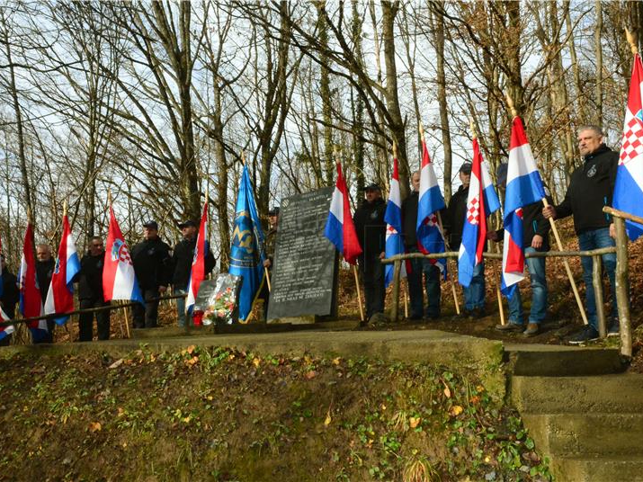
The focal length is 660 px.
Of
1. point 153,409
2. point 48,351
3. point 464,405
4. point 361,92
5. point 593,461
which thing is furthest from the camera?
point 361,92

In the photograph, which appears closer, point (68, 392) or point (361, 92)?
point (68, 392)

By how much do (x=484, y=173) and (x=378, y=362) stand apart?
336 centimetres

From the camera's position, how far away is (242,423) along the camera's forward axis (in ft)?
17.8

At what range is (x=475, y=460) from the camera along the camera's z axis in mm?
4609

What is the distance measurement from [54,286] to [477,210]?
6741 millimetres

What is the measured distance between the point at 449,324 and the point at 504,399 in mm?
4000

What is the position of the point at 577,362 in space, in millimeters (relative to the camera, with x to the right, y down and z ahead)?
(2025, 963, 5271)

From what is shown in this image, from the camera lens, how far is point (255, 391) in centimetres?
576

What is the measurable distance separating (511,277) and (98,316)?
645cm

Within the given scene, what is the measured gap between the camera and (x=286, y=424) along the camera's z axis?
17.4 ft

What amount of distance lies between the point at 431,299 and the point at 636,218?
4125 mm

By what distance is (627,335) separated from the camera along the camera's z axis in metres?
5.99

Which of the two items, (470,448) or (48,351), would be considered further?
(48,351)

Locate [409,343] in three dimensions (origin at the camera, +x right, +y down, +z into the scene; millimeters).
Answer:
(737, 861, 5566)

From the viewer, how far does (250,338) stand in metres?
6.78

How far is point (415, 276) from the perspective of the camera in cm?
966

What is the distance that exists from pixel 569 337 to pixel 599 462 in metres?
3.25

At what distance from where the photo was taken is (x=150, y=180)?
685 inches

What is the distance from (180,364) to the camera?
21.6 feet

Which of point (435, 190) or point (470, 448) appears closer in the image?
point (470, 448)

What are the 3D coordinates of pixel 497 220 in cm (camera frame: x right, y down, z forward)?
(543, -62, 2054)

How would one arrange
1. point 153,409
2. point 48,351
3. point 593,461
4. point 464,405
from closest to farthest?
point 593,461 < point 464,405 < point 153,409 < point 48,351
